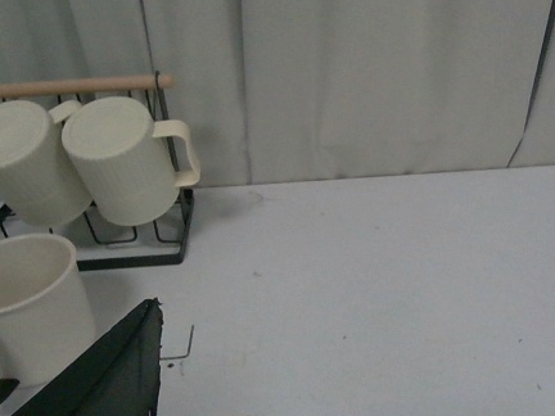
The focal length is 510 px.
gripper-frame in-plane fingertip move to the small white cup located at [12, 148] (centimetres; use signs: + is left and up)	[+25, -11]
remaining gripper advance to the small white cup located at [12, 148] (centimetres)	30
